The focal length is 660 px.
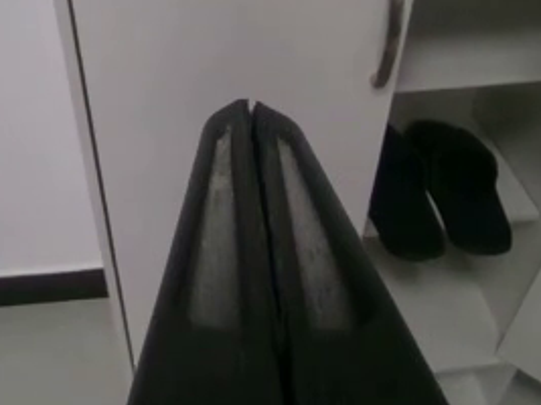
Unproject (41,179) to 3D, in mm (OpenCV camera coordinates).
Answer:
(-306, -31, 864)

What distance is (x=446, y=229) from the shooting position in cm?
75.4

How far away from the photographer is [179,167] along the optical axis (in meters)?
0.53

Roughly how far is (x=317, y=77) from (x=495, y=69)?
0.695 ft

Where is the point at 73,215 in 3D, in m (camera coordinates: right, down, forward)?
(-0.279, 0.018, 0.924)

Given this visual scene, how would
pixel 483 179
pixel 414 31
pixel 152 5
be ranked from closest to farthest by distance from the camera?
1. pixel 152 5
2. pixel 414 31
3. pixel 483 179

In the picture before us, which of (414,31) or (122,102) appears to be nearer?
(122,102)

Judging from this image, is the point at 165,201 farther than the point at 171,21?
Yes

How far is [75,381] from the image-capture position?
961 millimetres

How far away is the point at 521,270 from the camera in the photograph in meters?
0.82

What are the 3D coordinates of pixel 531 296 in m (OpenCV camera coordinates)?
(0.287, 0.103, 0.792)

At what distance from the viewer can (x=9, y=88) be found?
750mm

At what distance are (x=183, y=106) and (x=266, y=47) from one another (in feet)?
0.24

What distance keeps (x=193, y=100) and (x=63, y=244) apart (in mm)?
560

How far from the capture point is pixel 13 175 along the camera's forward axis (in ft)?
2.78

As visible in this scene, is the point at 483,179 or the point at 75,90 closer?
the point at 75,90

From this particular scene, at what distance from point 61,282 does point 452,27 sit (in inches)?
26.39

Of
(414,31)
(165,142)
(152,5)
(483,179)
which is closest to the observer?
(152,5)

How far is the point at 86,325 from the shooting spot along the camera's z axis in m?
1.02

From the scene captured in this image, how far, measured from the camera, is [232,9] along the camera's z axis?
1.416ft

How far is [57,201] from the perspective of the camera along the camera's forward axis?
898 mm

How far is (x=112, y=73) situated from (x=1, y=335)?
68.7 centimetres

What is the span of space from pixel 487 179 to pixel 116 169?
45.6cm
